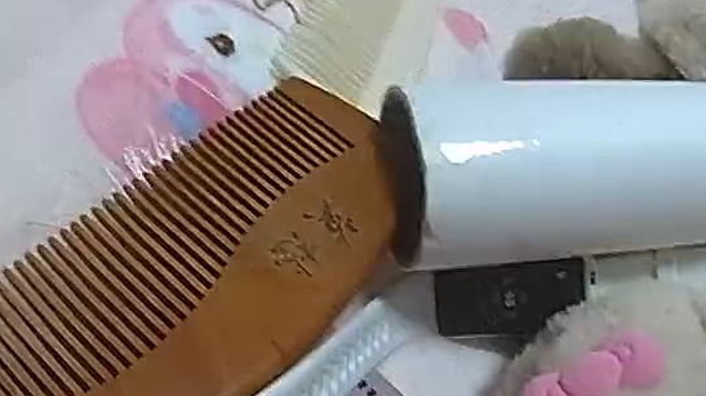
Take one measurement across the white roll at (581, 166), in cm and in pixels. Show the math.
Real size ~ 3.9 cm
Edges: (577, 82), (586, 255)
Apparent size = sqrt((586 - 577)**2 + (255 - 82)**2) = 173 px
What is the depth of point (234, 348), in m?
0.14
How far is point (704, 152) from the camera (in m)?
0.17
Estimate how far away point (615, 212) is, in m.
0.17
